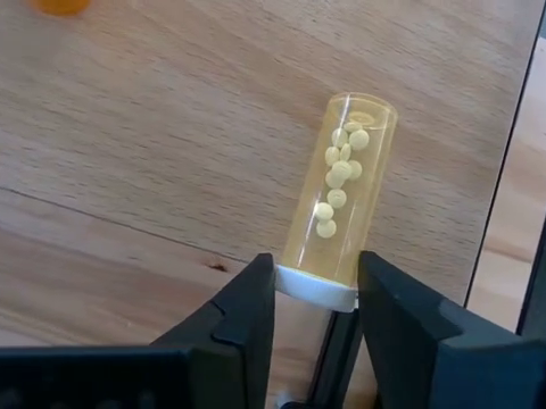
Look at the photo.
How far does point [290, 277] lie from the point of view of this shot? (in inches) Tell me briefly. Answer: The camera is separated from point [290, 277] by 4.0 inches.
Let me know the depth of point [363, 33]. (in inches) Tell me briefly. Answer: From the lens, point [363, 33] is about 5.1 inches away.
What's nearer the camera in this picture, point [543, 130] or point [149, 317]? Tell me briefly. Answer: The nearer to the camera, of point [543, 130] and point [149, 317], is point [149, 317].
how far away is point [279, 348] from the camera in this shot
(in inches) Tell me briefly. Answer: From the viewpoint of this photo, point [279, 348] is 10.6 inches away.
